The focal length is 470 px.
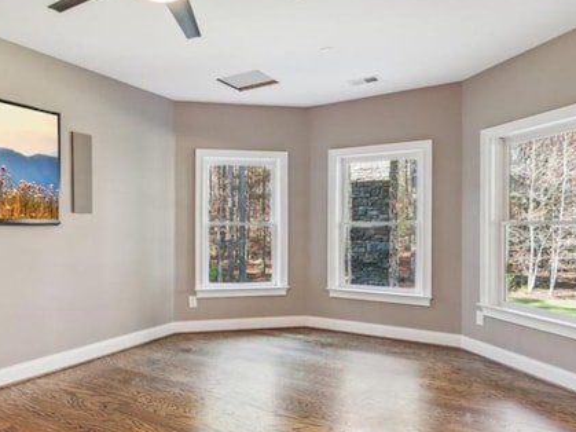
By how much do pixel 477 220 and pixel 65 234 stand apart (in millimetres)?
3697

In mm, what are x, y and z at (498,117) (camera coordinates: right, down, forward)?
(1796, -847, 4404)

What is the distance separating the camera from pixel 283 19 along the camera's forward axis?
3226mm

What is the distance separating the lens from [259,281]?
550 centimetres

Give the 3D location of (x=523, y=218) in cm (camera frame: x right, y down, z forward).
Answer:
(196, 2, 430)

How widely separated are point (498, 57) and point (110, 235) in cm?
368

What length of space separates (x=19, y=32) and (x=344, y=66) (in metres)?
2.59

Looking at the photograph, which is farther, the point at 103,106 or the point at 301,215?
the point at 301,215

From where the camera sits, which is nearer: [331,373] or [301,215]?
[331,373]

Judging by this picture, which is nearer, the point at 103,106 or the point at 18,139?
the point at 18,139

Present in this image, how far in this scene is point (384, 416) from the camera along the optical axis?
300 centimetres

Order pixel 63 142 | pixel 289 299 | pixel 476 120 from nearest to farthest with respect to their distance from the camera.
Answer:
pixel 63 142
pixel 476 120
pixel 289 299

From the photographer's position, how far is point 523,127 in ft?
13.6

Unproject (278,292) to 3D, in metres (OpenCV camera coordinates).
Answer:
(-0.13, 0.88, 5.48)

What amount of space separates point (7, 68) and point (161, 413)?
2717 millimetres

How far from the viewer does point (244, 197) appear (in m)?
5.45

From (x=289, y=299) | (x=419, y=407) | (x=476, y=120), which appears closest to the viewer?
(x=419, y=407)

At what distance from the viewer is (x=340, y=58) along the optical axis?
158 inches

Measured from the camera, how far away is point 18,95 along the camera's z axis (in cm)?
341

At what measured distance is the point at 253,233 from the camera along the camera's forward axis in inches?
216

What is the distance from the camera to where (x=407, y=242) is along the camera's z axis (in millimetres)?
5170

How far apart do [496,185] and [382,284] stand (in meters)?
1.51

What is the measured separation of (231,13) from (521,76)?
2499 mm
